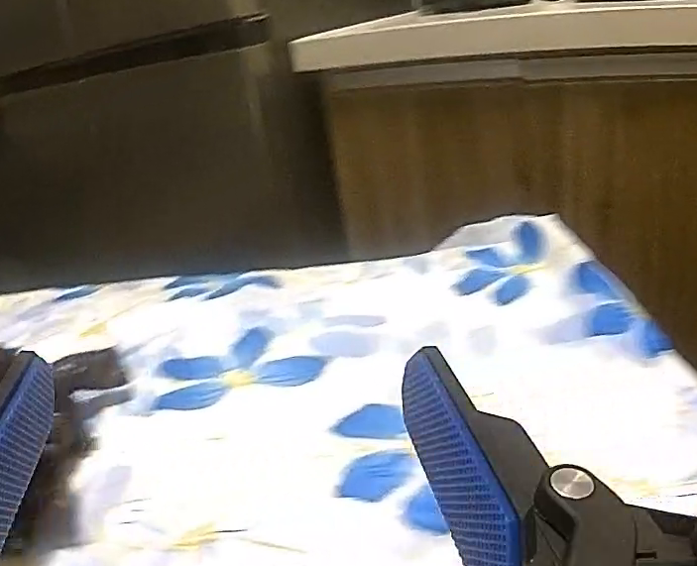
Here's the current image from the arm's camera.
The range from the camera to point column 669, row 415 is 281 mm.
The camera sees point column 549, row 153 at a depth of 809 mm.
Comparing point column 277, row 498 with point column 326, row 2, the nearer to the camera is point column 277, row 498.
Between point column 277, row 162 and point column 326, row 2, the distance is 320 mm.
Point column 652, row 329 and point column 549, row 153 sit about 509 mm from each other.
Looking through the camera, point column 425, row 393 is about 113 mm away.
